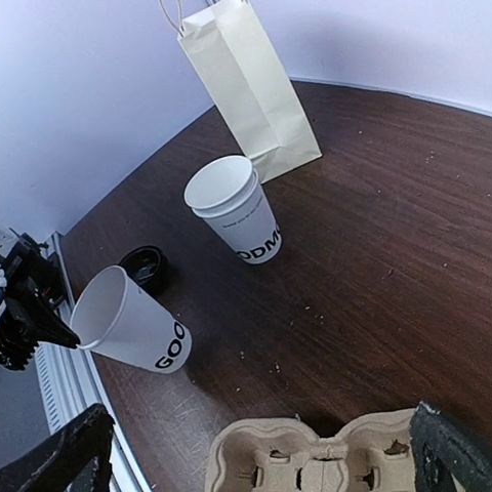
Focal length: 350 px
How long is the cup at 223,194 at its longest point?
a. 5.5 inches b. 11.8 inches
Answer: a. 5.5 inches
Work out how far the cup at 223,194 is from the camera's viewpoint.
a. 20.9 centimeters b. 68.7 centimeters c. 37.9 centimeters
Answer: c. 37.9 centimeters
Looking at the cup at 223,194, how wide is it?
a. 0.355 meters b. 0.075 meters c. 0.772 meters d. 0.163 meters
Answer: b. 0.075 meters
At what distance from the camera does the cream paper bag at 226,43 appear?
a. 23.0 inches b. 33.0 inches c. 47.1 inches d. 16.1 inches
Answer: d. 16.1 inches
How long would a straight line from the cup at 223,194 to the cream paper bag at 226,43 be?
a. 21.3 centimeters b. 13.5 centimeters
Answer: a. 21.3 centimeters
